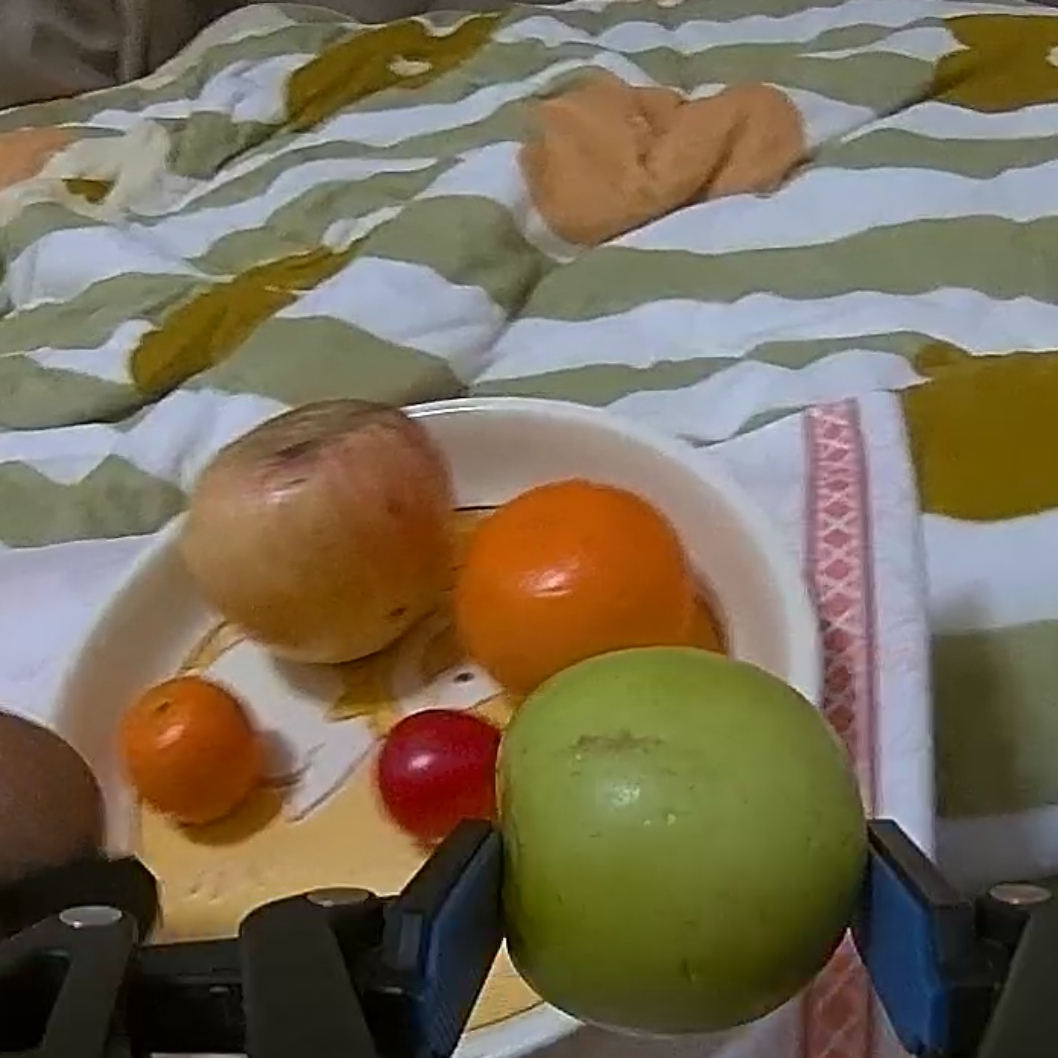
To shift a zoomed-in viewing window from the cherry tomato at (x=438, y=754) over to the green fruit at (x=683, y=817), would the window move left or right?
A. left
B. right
B.
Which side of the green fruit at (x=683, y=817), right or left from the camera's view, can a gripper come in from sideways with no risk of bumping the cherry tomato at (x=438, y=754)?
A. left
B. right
B.
